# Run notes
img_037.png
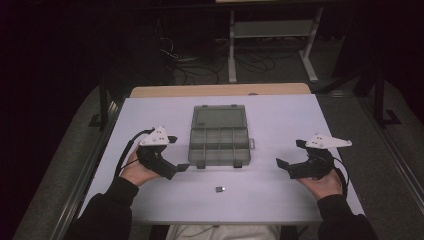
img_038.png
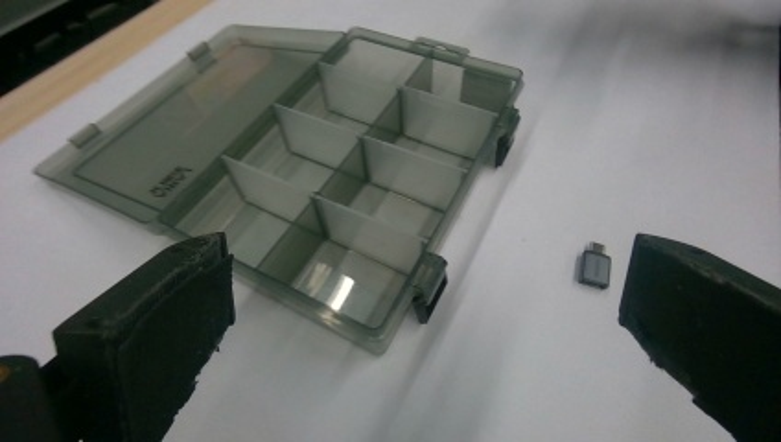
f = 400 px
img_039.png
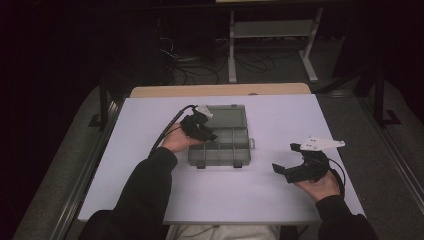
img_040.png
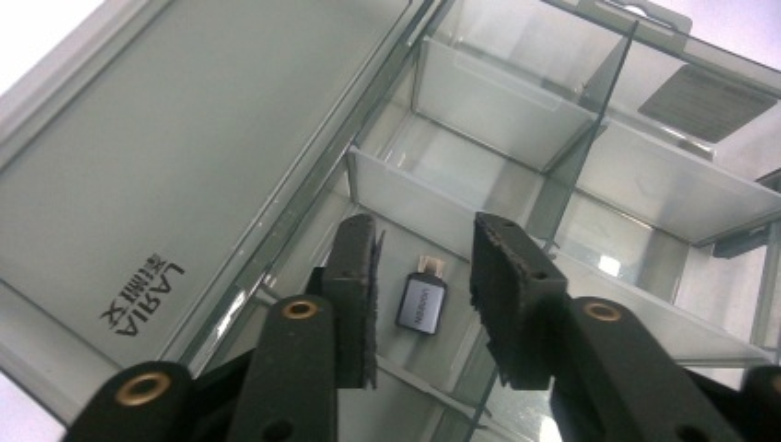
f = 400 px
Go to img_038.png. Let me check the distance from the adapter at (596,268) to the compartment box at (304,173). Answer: Estimated: 18.5cm.
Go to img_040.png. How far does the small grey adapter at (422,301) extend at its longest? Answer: Looks like 2.7cm.
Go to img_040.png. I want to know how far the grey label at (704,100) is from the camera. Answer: Looks like 15.3cm.
